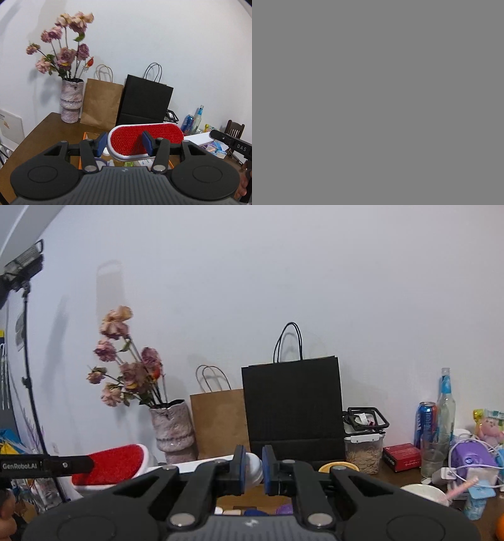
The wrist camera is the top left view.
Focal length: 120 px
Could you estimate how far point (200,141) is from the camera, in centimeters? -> Roughly 18.1 centimeters from the viewpoint.
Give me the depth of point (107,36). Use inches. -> About 22.6 inches.
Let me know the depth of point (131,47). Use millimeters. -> The camera is 606 millimeters from point (131,47).
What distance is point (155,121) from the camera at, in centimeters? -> I'd say 64.1 centimeters.
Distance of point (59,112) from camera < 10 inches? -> no
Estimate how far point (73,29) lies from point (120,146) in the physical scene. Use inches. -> Close to 15.1 inches.
